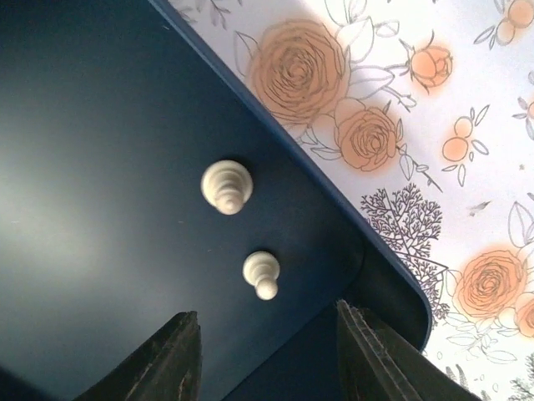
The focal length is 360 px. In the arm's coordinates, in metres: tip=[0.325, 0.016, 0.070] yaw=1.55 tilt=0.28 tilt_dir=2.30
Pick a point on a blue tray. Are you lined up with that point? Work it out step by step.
Blue tray: at (39, 168)
Where the gripper would land: (247, 245)
Gap right in the picture ~ -0.078 m
Gap up in the picture ~ 0.038 m
Picture right, in the arm's axes = (cos(yaw), sin(yaw)) = (cos(1.55), sin(1.55)) = (0.021, 1.000)
Picture up, in the arm's axes = (-sin(yaw), cos(yaw)) = (-1.000, 0.021)
Move = gap right * picture right + gap up * picture up = -0.078 * (0.021, 1.000) + 0.038 * (-1.000, 0.021) = (-0.040, -0.077) m
Goal = tip + move = (0.325, 0.016) + (-0.040, -0.077) = (0.285, -0.061) m
Length of the move = sqrt((-0.040)**2 + (-0.077)**2) = 0.087 m
Lined up (within 0.02 m)? 0.087 >= 0.02, so no
